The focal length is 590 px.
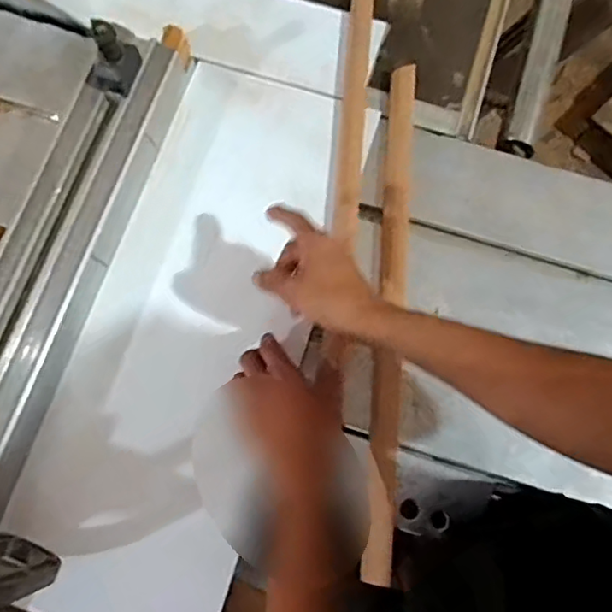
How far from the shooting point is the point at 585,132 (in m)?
1.609

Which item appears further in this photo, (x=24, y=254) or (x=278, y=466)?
(x=24, y=254)

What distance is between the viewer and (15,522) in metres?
0.562

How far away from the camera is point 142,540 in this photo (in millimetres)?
577

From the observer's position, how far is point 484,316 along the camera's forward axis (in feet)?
2.119

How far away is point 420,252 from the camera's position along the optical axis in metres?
0.654

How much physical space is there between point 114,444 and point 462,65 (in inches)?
23.06

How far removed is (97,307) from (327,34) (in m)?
0.424

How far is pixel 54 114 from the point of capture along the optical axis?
69.9 centimetres

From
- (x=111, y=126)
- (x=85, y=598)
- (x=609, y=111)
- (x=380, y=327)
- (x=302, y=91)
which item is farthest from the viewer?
(x=609, y=111)

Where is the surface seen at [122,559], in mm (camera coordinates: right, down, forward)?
(-175, 242, 569)

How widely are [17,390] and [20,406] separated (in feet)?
0.052

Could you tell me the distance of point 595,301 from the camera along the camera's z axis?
2.102 ft

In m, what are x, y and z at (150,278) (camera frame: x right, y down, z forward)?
(-0.166, -0.030, 0.632)

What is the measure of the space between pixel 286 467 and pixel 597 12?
96.9cm

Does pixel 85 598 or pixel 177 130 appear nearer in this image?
pixel 85 598

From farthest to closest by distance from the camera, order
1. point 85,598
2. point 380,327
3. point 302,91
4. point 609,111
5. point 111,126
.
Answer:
point 609,111 > point 302,91 > point 111,126 > point 85,598 > point 380,327

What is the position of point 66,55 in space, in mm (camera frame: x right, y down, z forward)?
(-281, -294, 697)

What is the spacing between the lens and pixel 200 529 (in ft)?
1.923

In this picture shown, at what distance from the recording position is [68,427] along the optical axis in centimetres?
58.8

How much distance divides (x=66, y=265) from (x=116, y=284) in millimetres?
52

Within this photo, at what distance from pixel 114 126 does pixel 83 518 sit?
15.66 inches
